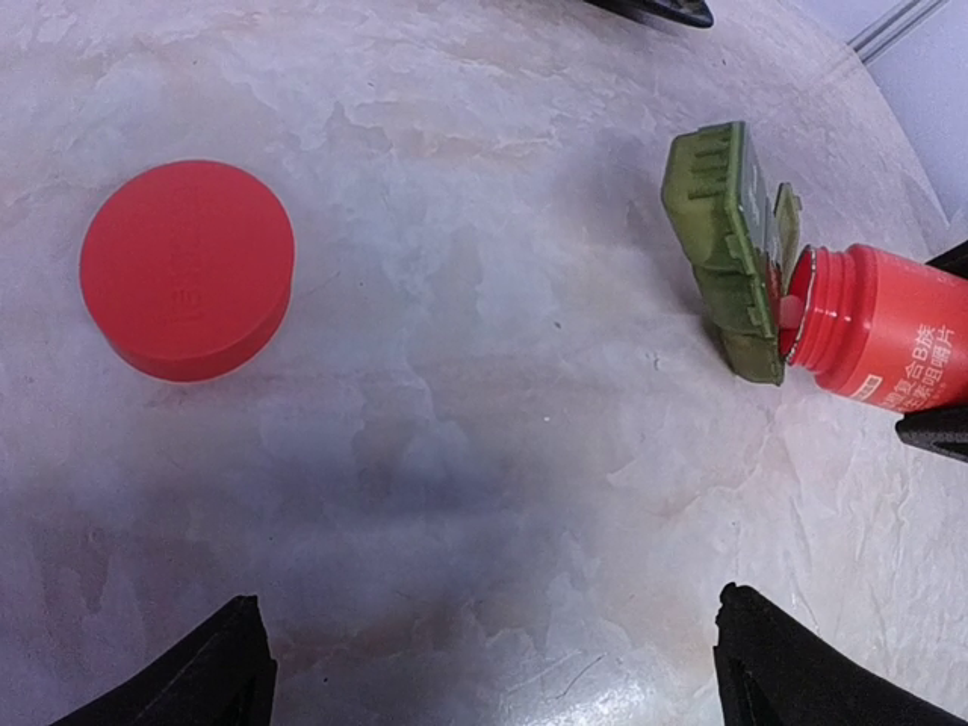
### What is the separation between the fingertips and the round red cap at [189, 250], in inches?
4 inches

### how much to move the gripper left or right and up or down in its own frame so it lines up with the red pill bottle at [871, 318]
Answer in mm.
113 millimetres to the right / 43 millimetres up

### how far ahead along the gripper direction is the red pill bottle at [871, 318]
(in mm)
58 millimetres

